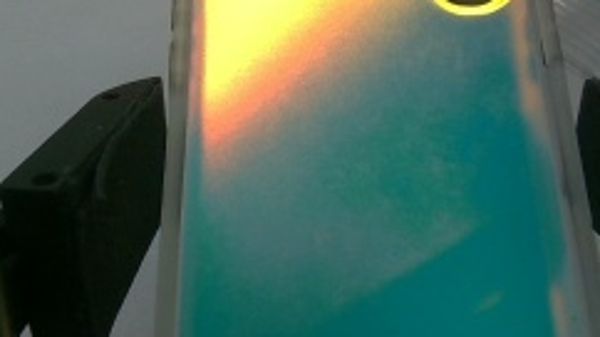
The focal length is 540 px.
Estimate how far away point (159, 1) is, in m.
0.241
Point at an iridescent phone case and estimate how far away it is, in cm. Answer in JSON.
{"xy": [378, 273], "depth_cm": 7.9}
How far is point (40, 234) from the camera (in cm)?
6.4
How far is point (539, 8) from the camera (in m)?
0.092
